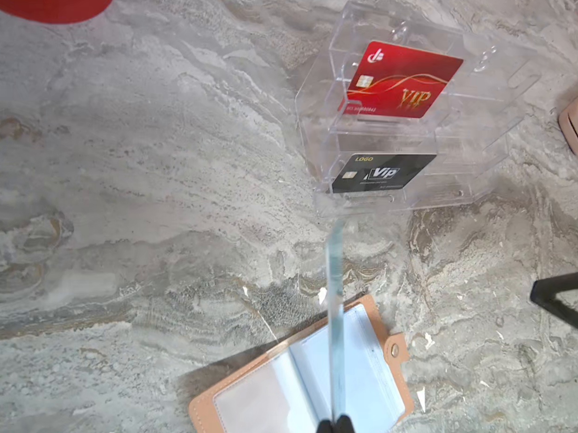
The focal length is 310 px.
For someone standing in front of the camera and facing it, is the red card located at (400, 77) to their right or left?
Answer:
left
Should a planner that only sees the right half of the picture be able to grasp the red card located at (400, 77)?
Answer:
yes
